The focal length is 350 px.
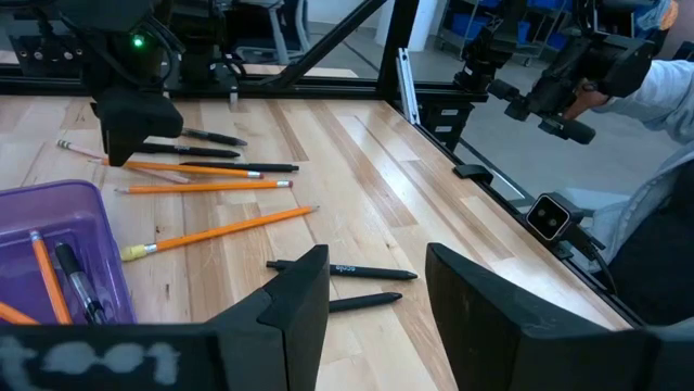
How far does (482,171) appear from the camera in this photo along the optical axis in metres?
0.543

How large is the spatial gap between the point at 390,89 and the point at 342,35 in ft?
0.507

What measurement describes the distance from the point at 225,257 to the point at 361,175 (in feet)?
0.738

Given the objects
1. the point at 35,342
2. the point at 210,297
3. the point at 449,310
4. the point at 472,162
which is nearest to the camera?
the point at 35,342

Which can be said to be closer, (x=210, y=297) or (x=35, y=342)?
(x=35, y=342)

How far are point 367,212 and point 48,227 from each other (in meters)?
0.310

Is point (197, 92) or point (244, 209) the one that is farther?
point (197, 92)

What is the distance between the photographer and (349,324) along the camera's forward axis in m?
0.295

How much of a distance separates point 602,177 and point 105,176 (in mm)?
3274

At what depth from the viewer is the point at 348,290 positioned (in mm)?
323

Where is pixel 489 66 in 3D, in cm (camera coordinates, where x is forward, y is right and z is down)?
(80.0, 32.1, -30.3)

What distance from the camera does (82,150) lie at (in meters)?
0.412

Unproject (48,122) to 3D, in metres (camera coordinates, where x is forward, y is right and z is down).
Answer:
(0.451, -0.391, -0.100)

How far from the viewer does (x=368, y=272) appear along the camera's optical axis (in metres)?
0.337

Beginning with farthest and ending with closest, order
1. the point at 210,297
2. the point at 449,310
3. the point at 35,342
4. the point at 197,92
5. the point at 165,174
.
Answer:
the point at 197,92
the point at 165,174
the point at 210,297
the point at 449,310
the point at 35,342

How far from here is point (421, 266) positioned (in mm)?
365

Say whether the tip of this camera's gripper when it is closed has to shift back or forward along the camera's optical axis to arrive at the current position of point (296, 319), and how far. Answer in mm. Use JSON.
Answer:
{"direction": "back", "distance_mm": 45}

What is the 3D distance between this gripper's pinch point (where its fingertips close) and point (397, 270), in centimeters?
24.3

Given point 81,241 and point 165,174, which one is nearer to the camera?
point 81,241

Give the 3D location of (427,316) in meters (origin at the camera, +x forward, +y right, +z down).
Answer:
(0.315, 0.070, 0.105)

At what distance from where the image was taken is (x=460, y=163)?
1.872 ft

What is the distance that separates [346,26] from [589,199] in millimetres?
471

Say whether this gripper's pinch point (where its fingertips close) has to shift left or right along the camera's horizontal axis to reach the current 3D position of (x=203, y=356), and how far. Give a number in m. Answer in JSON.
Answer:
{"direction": "left", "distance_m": 0.025}

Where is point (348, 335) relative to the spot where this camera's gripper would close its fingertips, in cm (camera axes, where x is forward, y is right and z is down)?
(17.7, -1.1, 9.2)

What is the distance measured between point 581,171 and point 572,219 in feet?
9.387

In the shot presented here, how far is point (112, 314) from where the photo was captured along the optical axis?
260 mm

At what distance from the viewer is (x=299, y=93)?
2.161 ft
